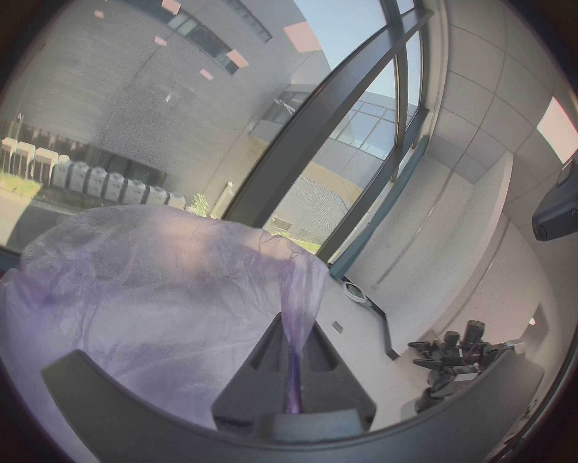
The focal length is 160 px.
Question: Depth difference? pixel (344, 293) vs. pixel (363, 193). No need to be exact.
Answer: roughly 363 mm

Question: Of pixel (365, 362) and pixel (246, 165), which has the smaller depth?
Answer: pixel (246, 165)

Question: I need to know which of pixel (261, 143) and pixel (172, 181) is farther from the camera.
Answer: pixel (261, 143)

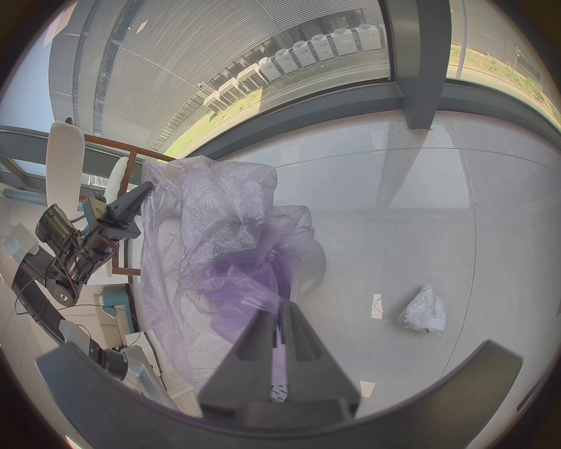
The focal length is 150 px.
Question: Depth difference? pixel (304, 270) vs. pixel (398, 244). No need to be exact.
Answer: roughly 118 mm

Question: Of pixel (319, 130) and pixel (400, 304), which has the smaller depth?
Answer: pixel (400, 304)

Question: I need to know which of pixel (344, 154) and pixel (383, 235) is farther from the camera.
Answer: pixel (344, 154)

